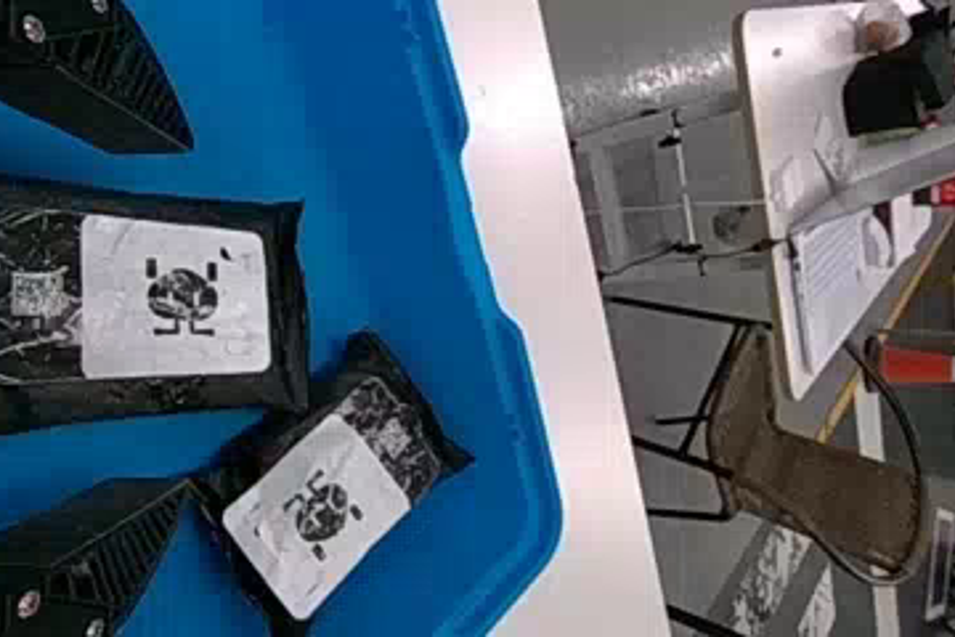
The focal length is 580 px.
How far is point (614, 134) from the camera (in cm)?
107.4
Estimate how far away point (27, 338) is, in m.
0.175
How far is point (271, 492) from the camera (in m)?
0.229
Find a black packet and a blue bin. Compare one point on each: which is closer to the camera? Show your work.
Black packet: pixel (120, 298), depth ≈ 19.1 cm
Blue bin: pixel (317, 80), depth ≈ 26.0 cm
Compare the depths: 19.1 < 26.0
Answer: black packet
